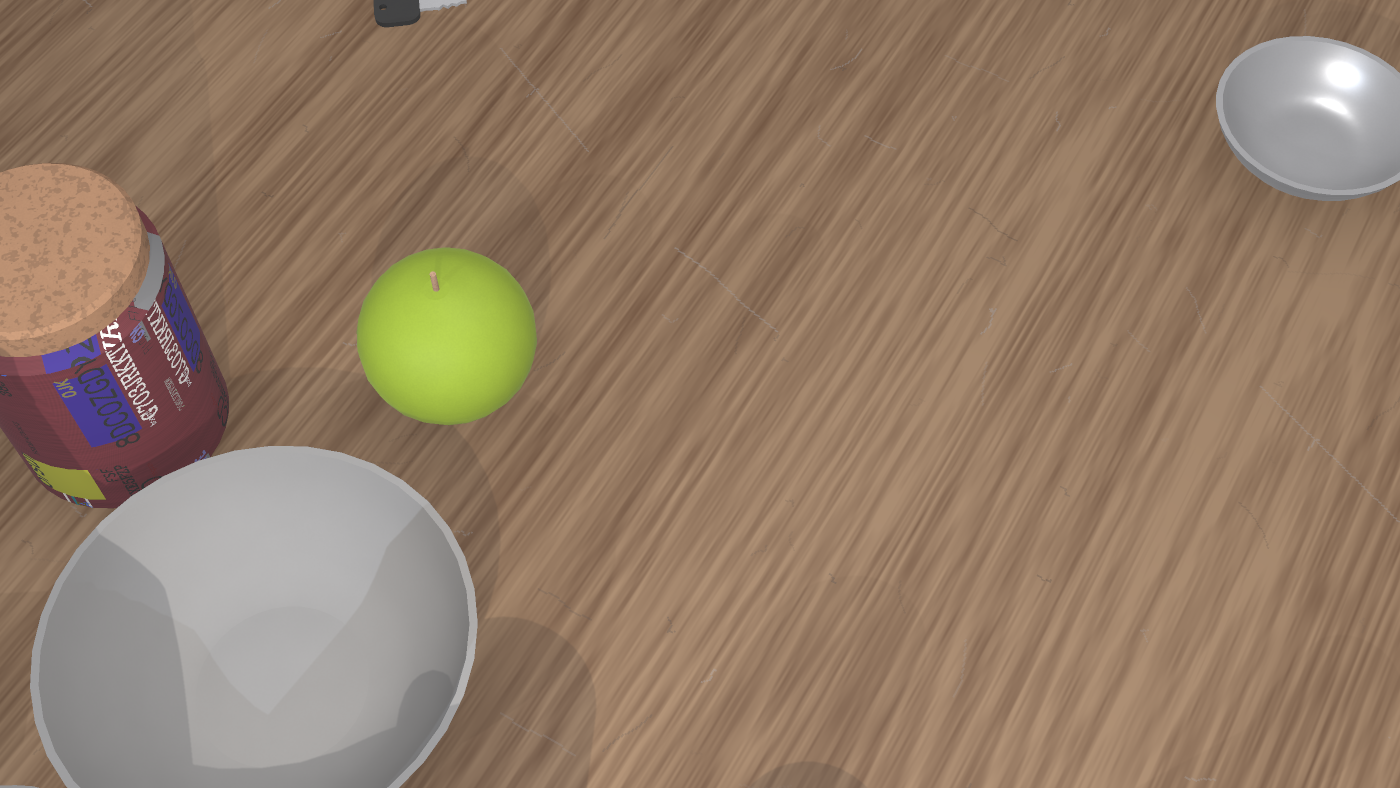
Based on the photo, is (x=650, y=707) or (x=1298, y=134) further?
(x=1298, y=134)

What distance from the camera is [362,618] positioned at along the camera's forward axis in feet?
2.196

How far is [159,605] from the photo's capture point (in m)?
0.660

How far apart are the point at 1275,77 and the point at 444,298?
413 mm

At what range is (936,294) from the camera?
756 millimetres

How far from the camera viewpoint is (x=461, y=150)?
0.801 meters

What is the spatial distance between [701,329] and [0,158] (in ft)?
1.128

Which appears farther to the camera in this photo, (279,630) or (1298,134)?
(1298,134)

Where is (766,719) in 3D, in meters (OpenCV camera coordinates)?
(0.026, 0.125, 0.652)

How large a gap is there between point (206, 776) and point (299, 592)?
80mm

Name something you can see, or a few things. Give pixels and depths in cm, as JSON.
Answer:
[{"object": "bowl", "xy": [256, 630], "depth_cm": 66.8}]

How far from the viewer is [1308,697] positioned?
65.6 centimetres

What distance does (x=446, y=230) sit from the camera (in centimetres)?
77.6

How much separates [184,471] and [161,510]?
18 millimetres

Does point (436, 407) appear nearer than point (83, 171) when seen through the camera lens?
No

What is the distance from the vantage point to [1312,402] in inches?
28.59

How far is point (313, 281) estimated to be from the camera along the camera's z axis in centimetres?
76.1

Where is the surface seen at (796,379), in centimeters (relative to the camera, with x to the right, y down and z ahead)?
(4.2, -0.6, 73.3)
